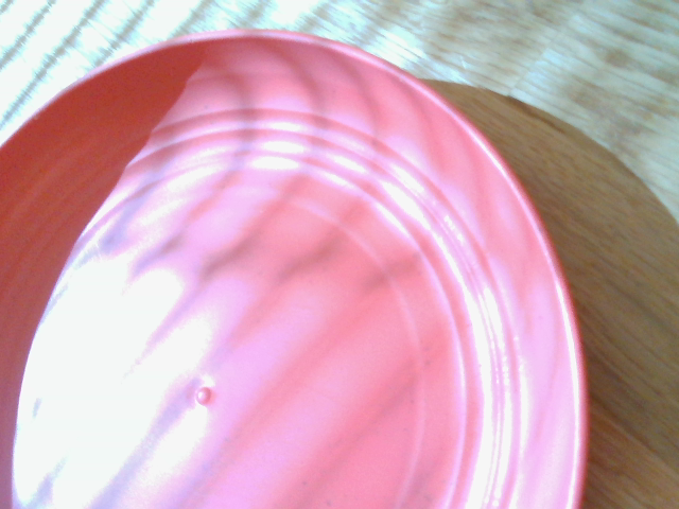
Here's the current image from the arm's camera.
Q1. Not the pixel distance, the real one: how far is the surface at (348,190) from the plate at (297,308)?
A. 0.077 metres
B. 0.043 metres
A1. B

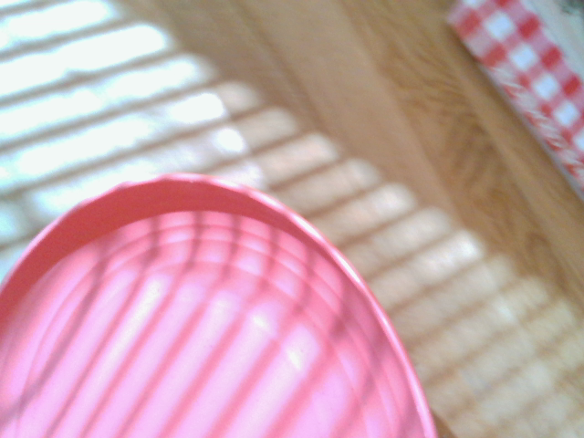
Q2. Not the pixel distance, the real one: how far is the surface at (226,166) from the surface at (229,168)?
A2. 0.002 metres

